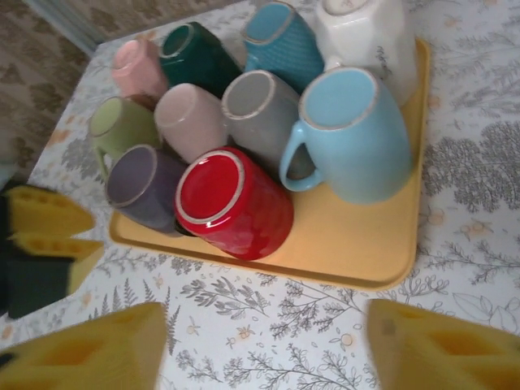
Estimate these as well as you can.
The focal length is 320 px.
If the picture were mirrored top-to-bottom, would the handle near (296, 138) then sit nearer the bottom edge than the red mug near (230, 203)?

yes

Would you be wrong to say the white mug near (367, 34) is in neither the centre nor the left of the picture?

no

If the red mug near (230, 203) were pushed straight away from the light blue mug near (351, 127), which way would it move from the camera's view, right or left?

left

